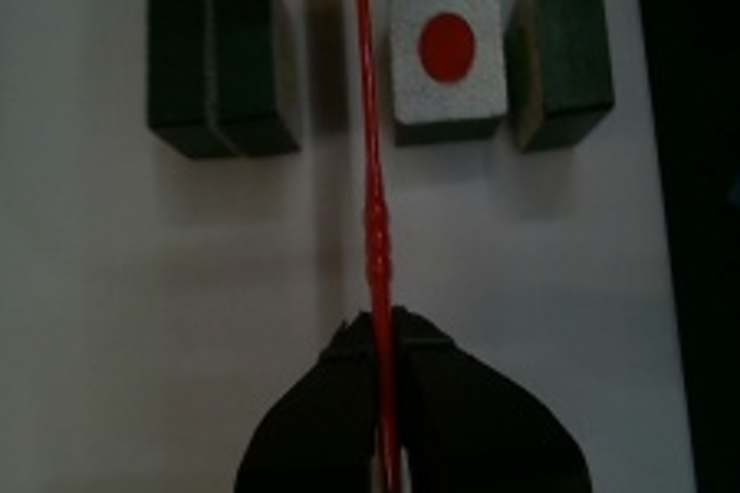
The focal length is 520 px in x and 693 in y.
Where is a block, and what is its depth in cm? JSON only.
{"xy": [448, 54], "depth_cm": 16.4}
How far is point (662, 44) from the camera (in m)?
0.19
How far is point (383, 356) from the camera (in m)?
0.11
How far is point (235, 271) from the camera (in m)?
0.20
